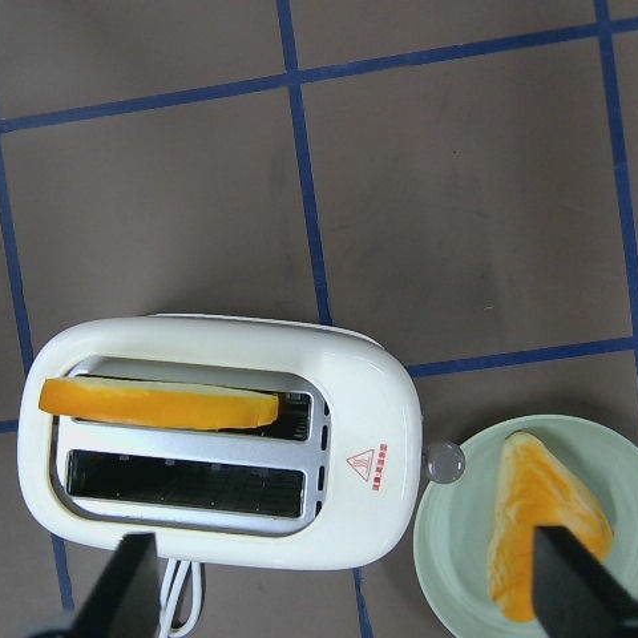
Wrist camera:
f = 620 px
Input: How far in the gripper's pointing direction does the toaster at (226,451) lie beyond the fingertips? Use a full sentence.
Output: The gripper's remaining advance to be level with the toaster at (226,451) is 172 mm.
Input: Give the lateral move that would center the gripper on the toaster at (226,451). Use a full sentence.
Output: Taken left-right from the claw, the toaster at (226,451) is located 50 mm to the left.
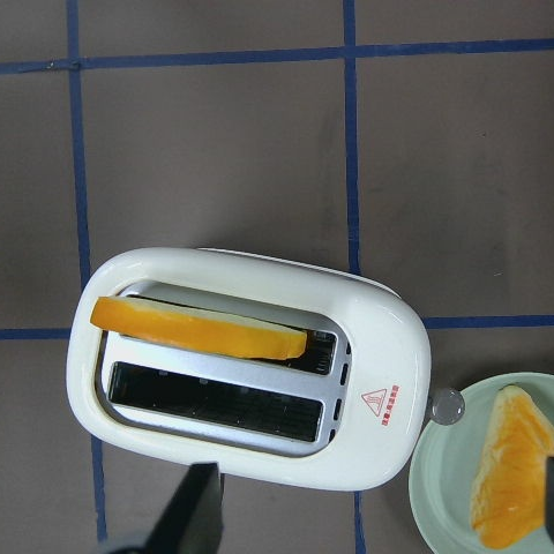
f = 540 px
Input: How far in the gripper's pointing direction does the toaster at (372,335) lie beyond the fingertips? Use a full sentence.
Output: The gripper's remaining advance to be level with the toaster at (372,335) is 161 mm.
